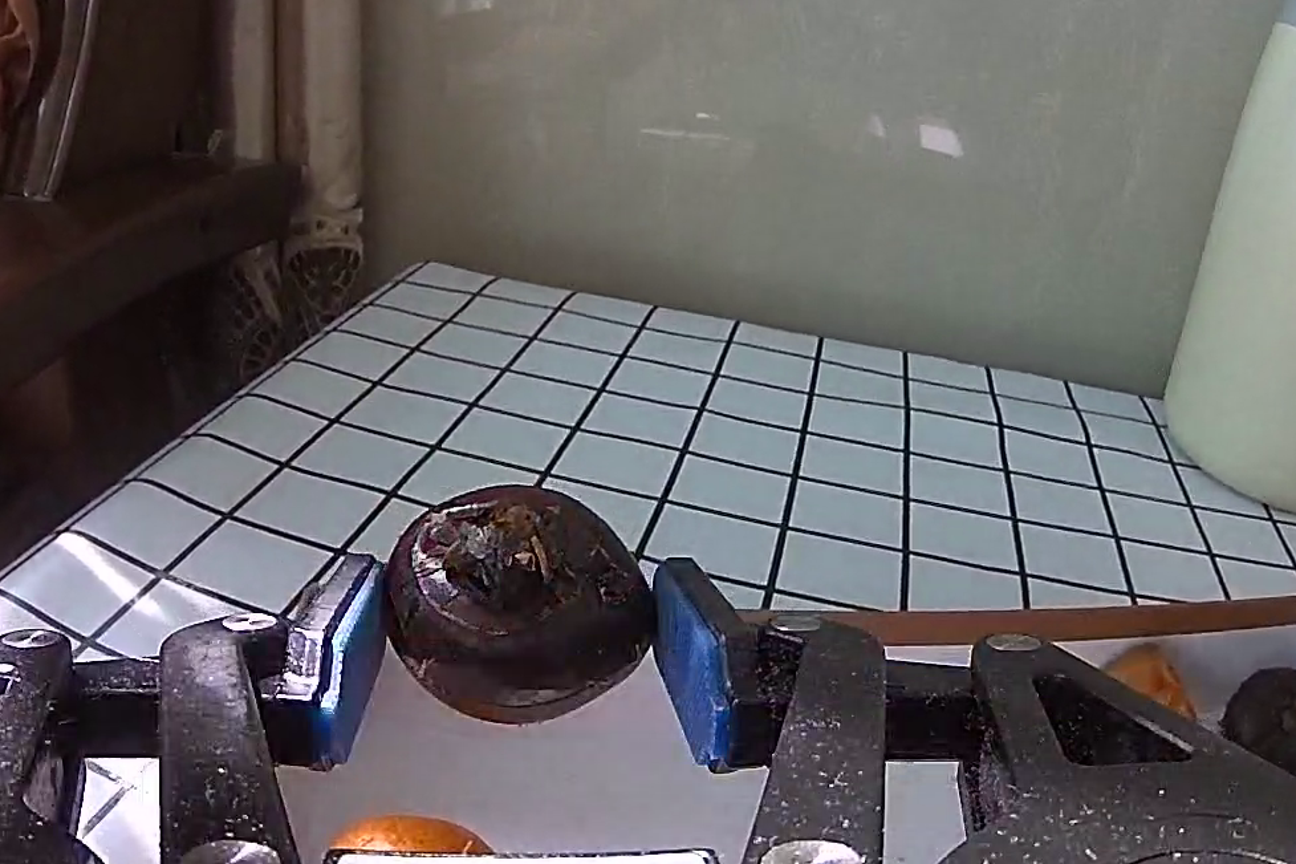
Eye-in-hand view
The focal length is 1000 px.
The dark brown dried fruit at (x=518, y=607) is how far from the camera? 13.5 centimeters
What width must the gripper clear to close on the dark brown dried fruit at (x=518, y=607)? 3.7 centimeters
